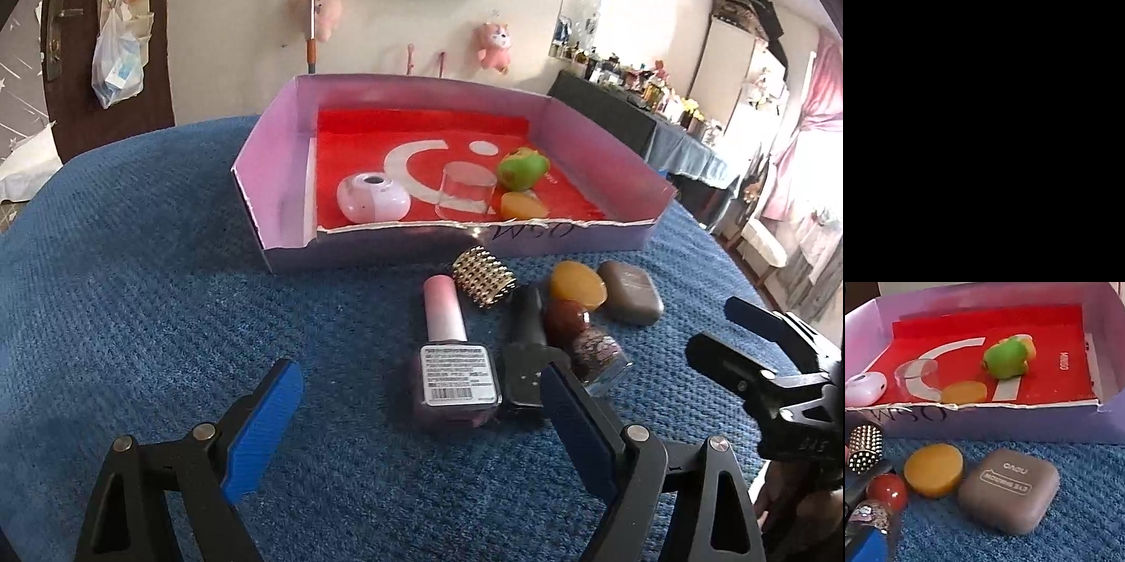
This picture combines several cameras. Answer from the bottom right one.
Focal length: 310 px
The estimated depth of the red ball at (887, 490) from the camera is 16.6 centimeters.
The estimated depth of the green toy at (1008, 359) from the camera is 26.2 centimeters.
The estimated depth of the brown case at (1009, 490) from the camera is 16.2 centimeters.
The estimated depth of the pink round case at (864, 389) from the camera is 25.5 centimeters.
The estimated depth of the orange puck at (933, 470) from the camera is 18.0 centimeters.
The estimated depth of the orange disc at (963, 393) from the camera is 24.1 centimeters.
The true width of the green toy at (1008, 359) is 4.7 centimeters.
